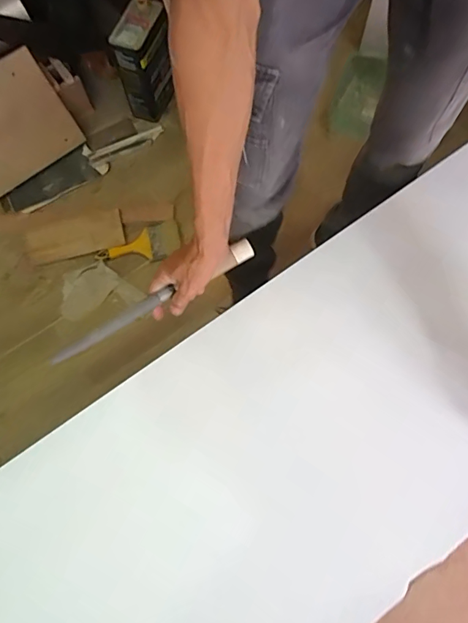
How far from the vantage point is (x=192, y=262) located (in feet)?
1.841

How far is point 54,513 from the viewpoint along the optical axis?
0.541 meters

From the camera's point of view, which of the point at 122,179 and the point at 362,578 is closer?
the point at 362,578

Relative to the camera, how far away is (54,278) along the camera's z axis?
1.137 m

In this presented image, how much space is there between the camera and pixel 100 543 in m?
0.542

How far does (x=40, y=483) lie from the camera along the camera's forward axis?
54.5 cm

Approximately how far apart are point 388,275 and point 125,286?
706mm

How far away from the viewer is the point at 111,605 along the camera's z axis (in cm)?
51.8

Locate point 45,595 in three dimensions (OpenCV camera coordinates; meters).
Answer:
(-0.224, 0.337, 0.514)

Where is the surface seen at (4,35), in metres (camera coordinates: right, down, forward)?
(-0.642, -0.774, 1.211)

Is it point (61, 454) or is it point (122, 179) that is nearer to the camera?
point (61, 454)

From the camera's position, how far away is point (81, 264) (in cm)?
114.5

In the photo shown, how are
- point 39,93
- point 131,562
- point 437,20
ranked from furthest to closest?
point 39,93 → point 131,562 → point 437,20

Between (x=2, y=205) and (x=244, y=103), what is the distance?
1.019m

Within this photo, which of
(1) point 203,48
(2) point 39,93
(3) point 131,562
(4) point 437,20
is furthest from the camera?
(2) point 39,93

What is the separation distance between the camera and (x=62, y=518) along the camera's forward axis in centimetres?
54.2

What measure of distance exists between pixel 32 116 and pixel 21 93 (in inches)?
2.32

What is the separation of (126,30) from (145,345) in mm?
797

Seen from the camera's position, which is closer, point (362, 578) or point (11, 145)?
point (362, 578)

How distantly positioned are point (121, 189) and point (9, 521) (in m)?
0.920

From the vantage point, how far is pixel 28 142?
1209 mm

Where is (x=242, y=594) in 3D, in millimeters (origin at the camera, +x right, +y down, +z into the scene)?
(10, 330, 505)
